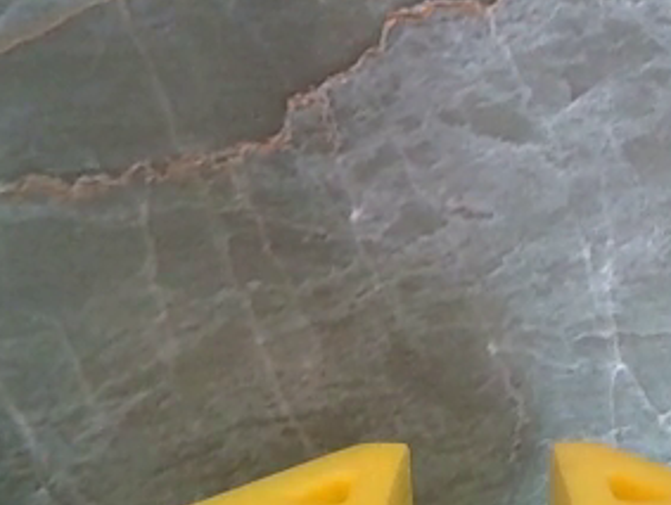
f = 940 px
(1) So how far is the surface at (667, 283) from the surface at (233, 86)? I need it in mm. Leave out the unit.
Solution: 51
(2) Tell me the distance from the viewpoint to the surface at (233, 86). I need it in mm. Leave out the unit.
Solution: 88
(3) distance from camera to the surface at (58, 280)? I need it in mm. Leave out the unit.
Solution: 89
